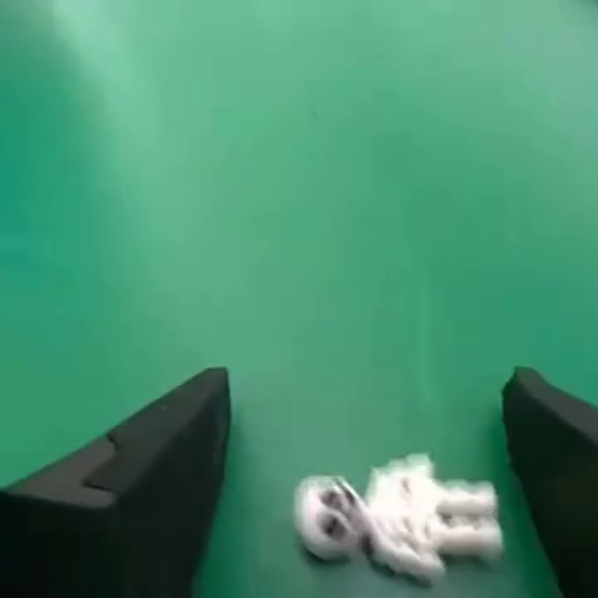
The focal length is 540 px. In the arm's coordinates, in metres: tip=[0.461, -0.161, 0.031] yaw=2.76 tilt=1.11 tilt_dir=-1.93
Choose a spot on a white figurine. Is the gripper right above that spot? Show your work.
White figurine: pixel (399, 517)
Spot straight below the gripper: (375, 408)
Gap right in the image ~ 0.004 m
Gap up in the image ~ -0.022 m
Image right, in the arm's axes = (cos(yaw), sin(yaw)) = (cos(2.76), sin(2.76)) = (-0.928, 0.372)
Image up, in the arm's axes = (-sin(yaw), cos(yaw)) = (-0.372, -0.928)
Move = gap right * image right + gap up * image up = 0.004 * (-0.928, 0.372) + (-0.022) * (-0.372, -0.928) = (0.004, 0.022) m
Target = tip + move = (0.461, -0.161) + (0.004, 0.022) = (0.465, -0.139) m
Distance to move = sqrt(0.004**2 + 0.022**2) = 0.022 m
Lined up (within 0.02 m)? 0.022 >= 0.02, so no
